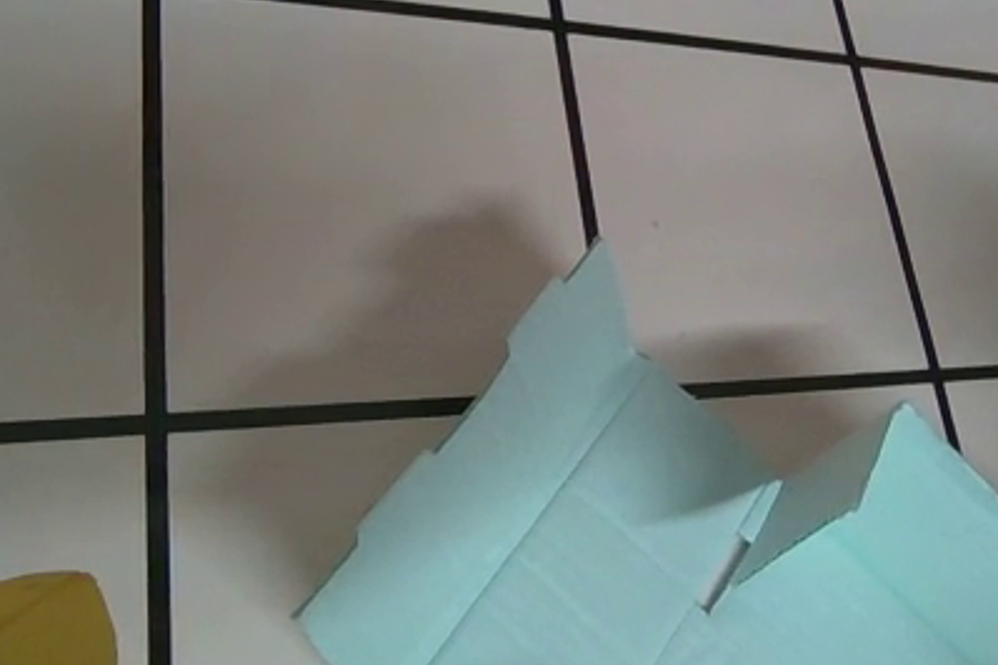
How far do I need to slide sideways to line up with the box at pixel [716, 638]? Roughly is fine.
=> Right: 0.03 metres
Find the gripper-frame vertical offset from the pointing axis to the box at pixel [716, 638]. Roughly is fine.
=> Down: 0.10 metres
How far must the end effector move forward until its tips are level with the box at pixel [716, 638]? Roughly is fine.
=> 0.09 metres
